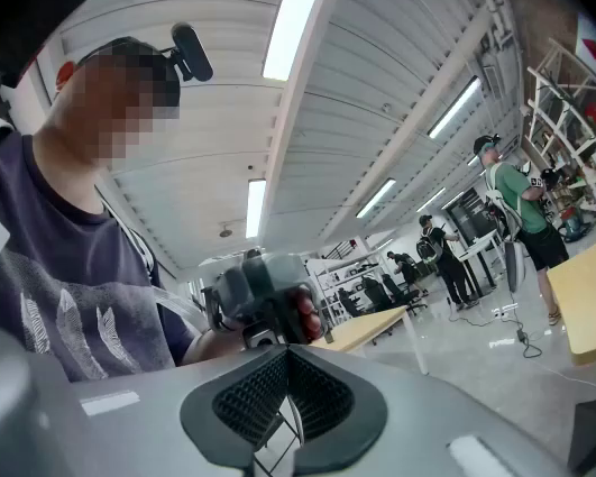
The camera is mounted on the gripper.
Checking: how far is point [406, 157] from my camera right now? About 292.9 cm
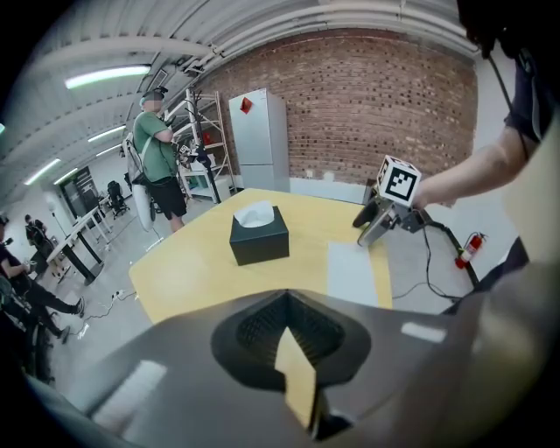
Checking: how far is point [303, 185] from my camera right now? About 202.2 cm
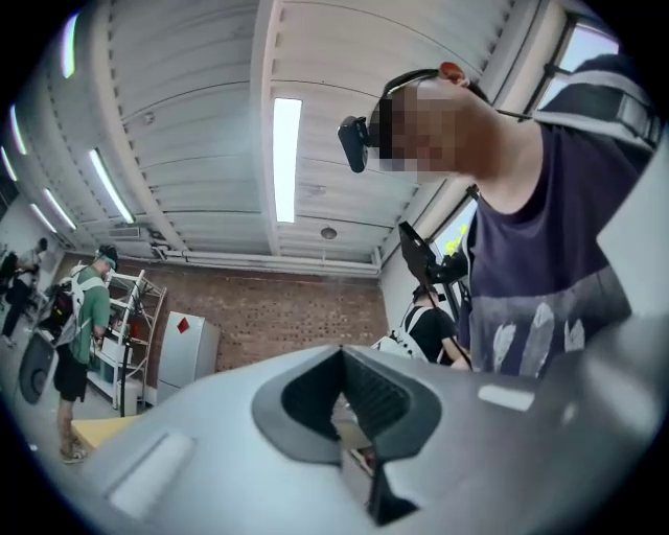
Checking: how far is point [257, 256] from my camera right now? About 217.4 cm
